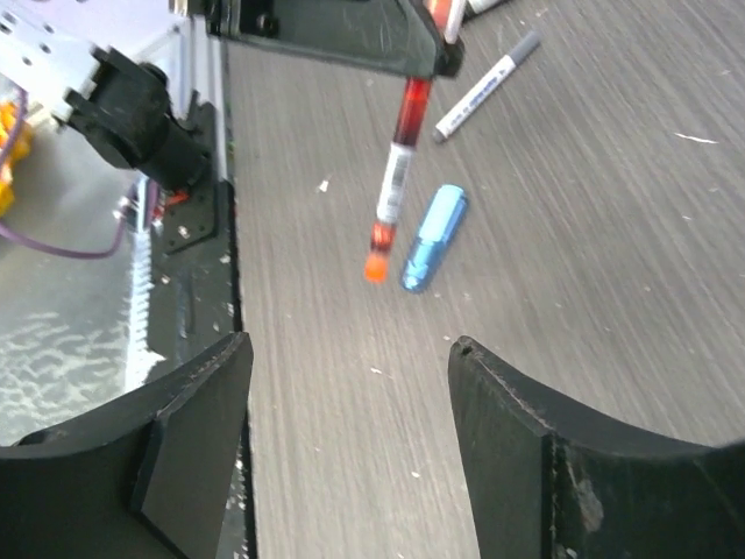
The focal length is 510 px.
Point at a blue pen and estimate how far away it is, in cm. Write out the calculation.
Location: (449, 204)
Opposite edges: (408, 290), (457, 187)
Apparent size = √((457 - 408)² + (290 - 187)²) = 114 px
Real size ≈ 8.8 cm
Distance from the camera = focal length · real size / apparent size = 510 · 8.8 / 114 = 39.4 cm
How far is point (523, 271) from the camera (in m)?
0.351
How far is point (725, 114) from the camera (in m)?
0.331
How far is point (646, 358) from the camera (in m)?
0.296
